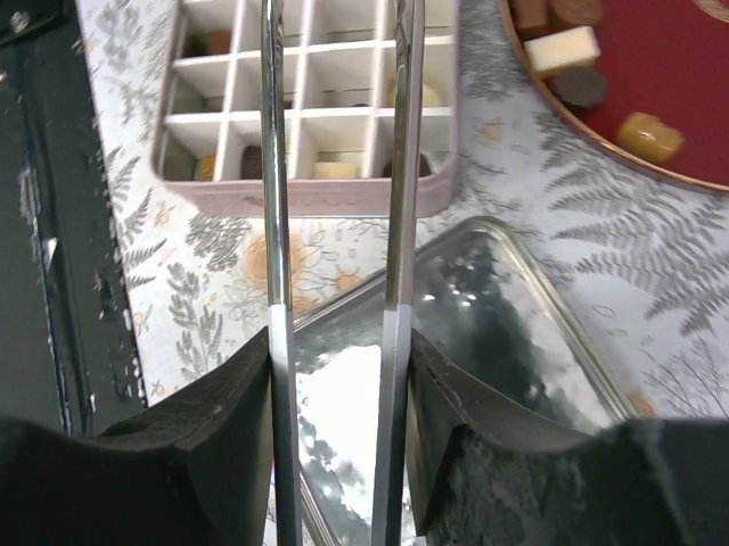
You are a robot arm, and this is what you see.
Compared with the jaws, the red plate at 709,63 is off to the right.
To be in line with the chocolate at 578,84, the fingertips should slide 5.4 inches right.
